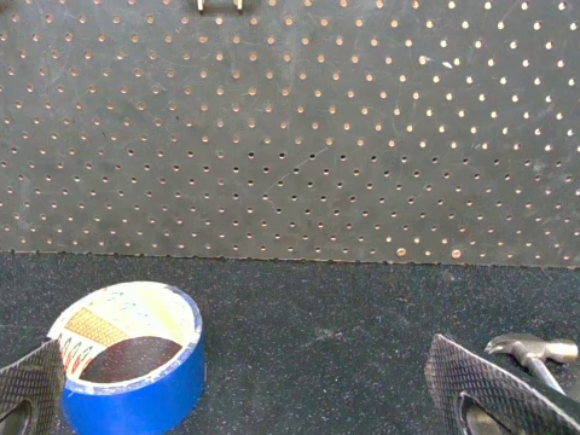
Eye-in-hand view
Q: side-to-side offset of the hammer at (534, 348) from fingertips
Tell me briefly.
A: Looks like 19.5cm right.
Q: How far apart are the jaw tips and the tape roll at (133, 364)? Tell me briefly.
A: About 20.1cm from the tape roll at (133, 364).
